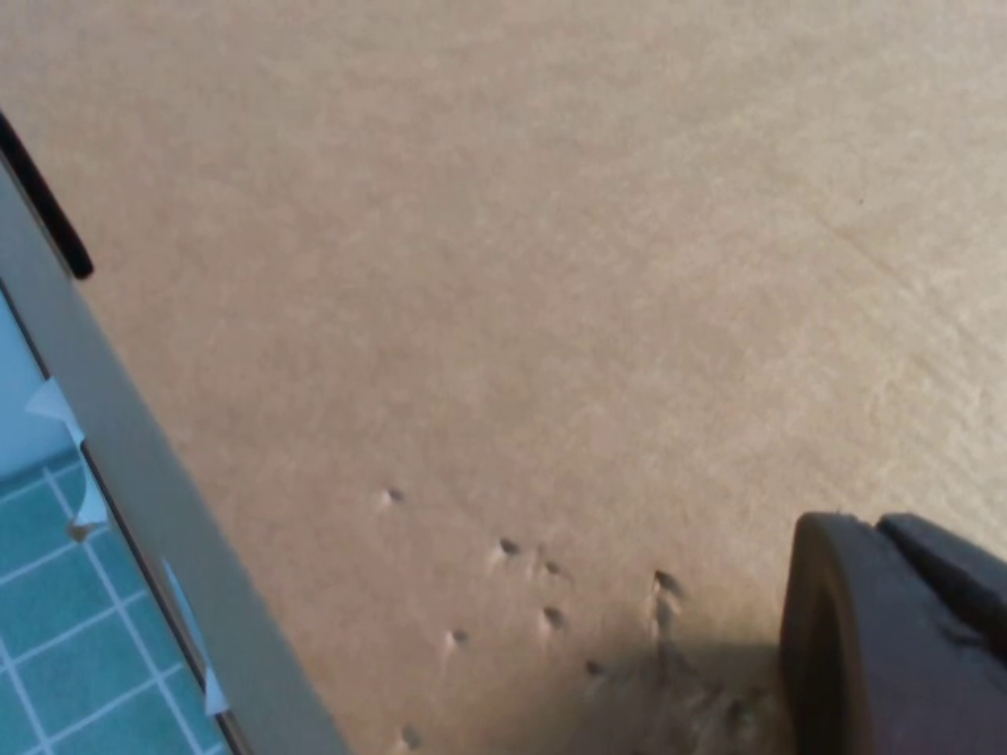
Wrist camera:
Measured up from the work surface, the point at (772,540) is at 0.000 metres.
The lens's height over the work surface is 0.113 metres.
